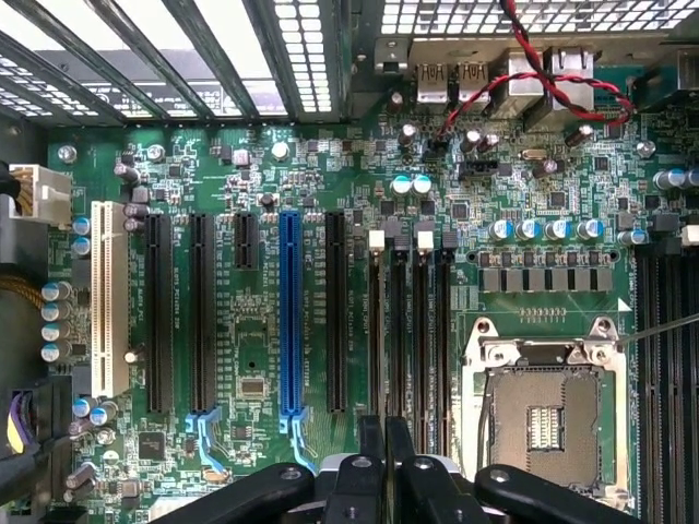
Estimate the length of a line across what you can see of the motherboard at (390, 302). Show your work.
Actual size ~ 27.2 cm
Opposite edges: (47, 309), (636, 298)
Size in pixels = sqrt((636 - 47)**2 + (309 - 298)**2) = 589 px
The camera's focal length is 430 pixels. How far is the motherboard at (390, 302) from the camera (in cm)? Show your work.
Depth = focal length * actual size / size in pixels = 430 * 27.2 / 589 = 19.9 cm
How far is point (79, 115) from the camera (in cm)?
18.9
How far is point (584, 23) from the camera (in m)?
0.157
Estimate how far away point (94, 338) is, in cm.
18.6
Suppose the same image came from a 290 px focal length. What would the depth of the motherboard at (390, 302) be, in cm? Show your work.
Depth = focal length * actual size / size in pixels = 290 * 27.2 / 589 = 13.4 cm
